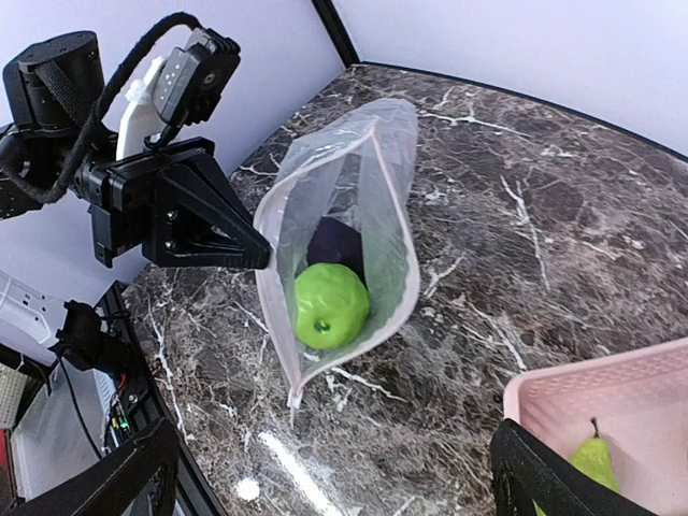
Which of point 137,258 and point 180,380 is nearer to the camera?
point 180,380

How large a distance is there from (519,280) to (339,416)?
0.785 ft

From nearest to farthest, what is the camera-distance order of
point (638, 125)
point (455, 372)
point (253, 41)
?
point (455, 372) < point (638, 125) < point (253, 41)

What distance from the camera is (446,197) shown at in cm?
45.3

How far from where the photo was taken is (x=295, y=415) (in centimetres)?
38.2

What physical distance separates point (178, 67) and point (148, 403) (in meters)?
0.49

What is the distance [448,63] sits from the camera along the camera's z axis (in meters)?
0.59

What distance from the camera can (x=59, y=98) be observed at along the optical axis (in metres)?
0.17

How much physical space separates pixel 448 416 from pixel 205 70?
1.111ft

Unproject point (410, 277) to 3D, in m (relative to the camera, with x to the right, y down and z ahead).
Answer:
(0.042, 0.011, 0.202)

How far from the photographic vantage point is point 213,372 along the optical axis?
0.46 meters

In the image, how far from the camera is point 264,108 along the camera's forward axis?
0.71m

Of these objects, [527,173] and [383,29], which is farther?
[383,29]

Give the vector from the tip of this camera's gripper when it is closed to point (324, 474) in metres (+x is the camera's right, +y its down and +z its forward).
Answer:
(-0.011, 0.169, 0.240)

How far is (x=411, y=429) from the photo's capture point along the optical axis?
0.33 m

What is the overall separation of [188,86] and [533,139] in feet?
1.50

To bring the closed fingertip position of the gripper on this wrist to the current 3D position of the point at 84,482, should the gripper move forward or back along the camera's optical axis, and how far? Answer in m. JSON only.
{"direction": "back", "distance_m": 0.038}

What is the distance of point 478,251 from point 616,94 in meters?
0.32

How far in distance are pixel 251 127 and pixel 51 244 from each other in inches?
18.26

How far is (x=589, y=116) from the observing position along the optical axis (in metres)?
0.42

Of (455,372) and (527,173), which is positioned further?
(527,173)

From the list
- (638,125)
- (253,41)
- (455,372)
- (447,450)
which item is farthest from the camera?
(253,41)

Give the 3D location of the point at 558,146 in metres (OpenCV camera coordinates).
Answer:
(0.303, -0.151, 0.419)

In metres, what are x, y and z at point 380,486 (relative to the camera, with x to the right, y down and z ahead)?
(0.044, 0.219, 0.306)

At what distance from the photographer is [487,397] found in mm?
312

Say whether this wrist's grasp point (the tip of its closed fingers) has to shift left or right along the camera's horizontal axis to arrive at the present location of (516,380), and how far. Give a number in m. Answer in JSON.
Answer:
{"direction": "right", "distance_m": 0.133}

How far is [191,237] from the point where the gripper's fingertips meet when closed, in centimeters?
17.4
